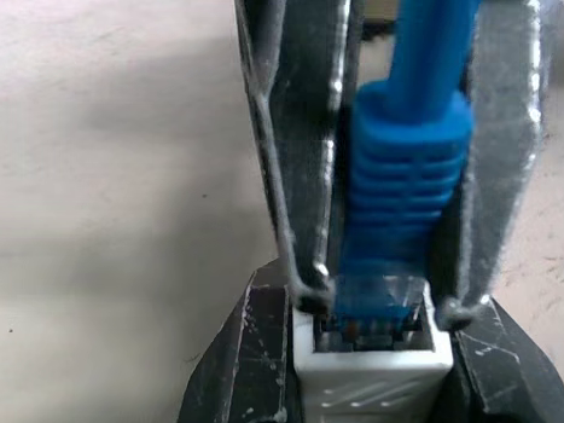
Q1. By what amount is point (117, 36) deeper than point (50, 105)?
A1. Around 1.2 inches

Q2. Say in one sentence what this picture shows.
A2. A gripper holds a blue cable with its clear plug at the opening of a white connector piece.

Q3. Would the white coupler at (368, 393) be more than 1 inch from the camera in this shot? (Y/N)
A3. Y

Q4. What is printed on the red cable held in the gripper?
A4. The cable is blue, not red, and no print is visible.

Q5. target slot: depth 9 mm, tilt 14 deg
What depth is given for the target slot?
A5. The target slot's depth is given as 9 mm.

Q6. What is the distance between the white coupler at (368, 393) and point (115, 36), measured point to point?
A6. Around 7.0 inches

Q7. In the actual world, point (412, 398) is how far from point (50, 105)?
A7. Around 5.9 inches

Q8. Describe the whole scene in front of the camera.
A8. Dark, worn gripper jaws surround a blue cable with a ribbed boot and a clear plug at its end. The plug meets a white piece with an opening, which sits between two black parts lower down. Behind them is a pale, slightly blurry surface with soft shadows and a few dark specks.

